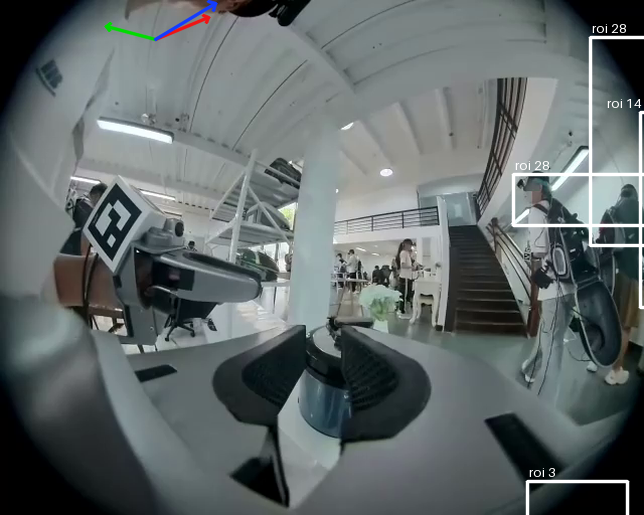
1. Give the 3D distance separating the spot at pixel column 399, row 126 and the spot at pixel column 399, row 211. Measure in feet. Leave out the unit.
11.3
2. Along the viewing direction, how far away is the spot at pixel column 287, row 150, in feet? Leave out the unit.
6.3
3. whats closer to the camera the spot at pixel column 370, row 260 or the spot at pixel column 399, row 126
spot at pixel column 399, row 126
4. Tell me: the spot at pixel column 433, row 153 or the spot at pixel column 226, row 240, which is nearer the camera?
spot at pixel column 226, row 240
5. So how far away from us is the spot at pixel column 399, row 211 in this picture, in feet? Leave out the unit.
20.4
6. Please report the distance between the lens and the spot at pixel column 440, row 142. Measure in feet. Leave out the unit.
14.2
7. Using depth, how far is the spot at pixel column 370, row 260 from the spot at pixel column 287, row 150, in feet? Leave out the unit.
19.3
